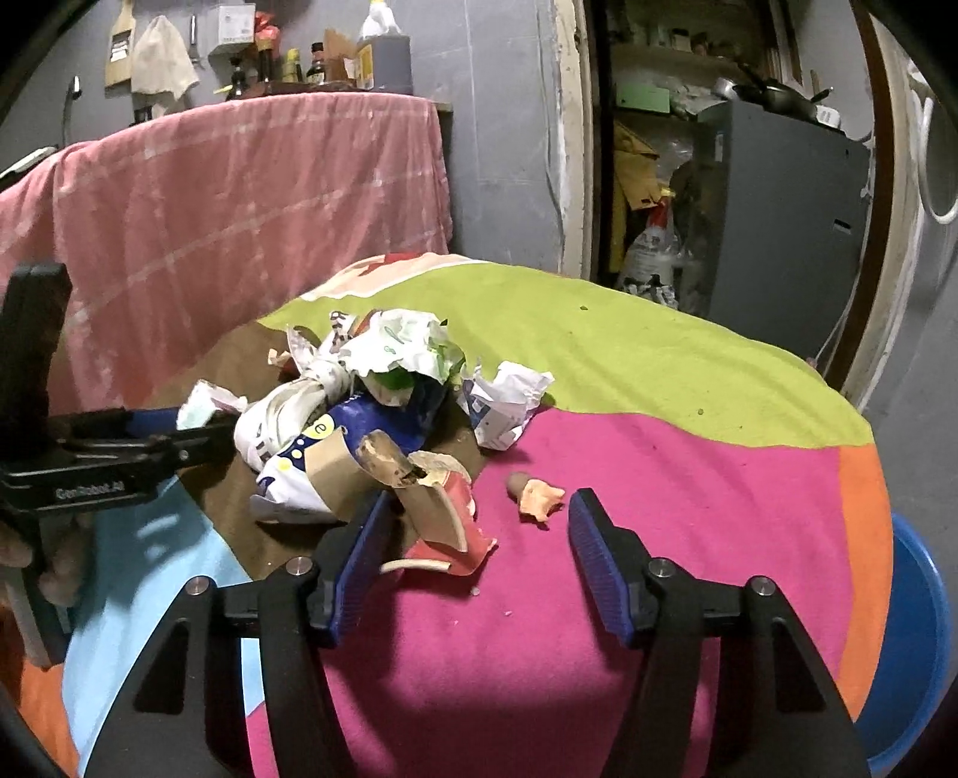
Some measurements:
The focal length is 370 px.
[request] In terms of distance to the camera, which is greater: the small orange scrap or the pink cloth?
1) the small orange scrap 2) the pink cloth
[reply] 2) the pink cloth
[request] Give your best guess for how wide the small orange scrap is.
1) 35 millimetres 2) 59 millimetres 3) 98 millimetres 4) 21 millimetres
[reply] 4) 21 millimetres
